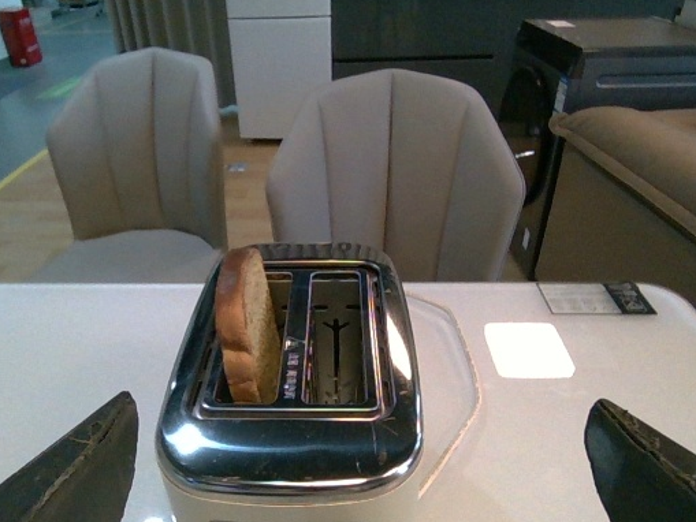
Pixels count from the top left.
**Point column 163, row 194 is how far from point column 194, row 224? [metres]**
0.12

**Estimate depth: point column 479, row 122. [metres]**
1.08

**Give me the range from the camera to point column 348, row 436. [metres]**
0.28

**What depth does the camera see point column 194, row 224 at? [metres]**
1.48

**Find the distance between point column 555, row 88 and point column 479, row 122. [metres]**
0.94

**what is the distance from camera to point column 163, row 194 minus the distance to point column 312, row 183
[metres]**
0.41

